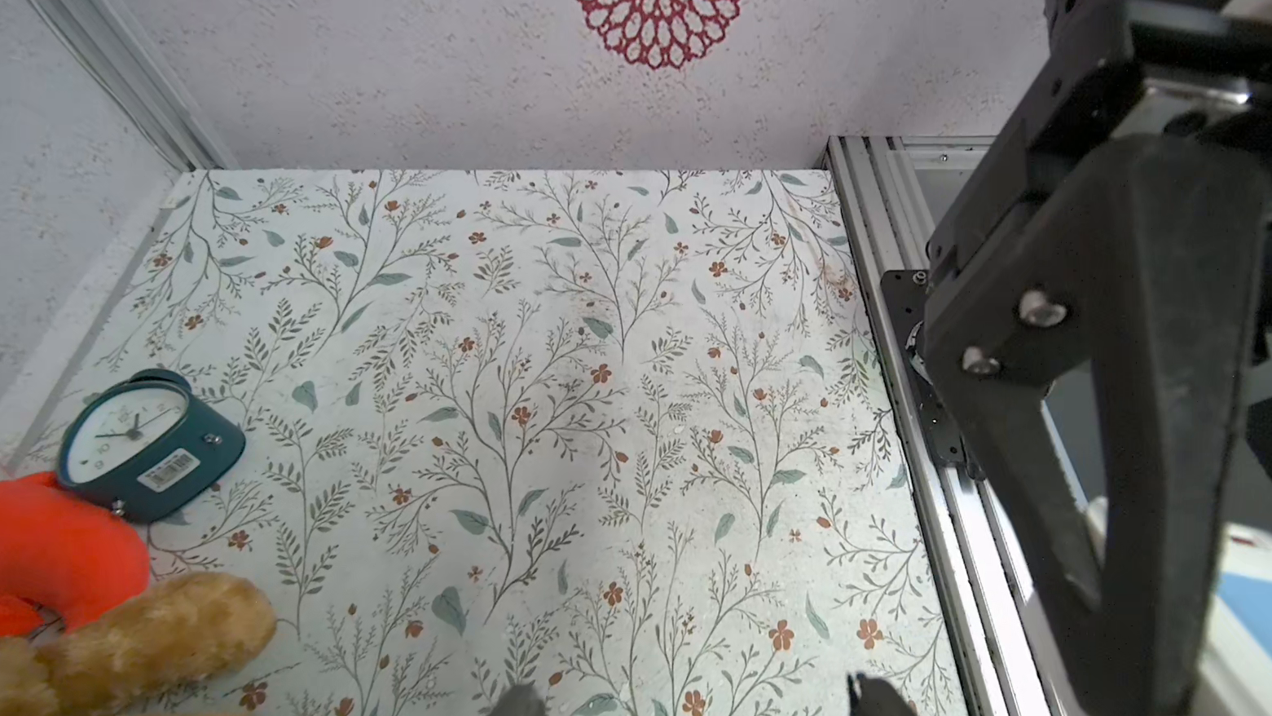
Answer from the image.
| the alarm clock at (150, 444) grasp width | 10 cm |
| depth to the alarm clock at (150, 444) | 38 cm |
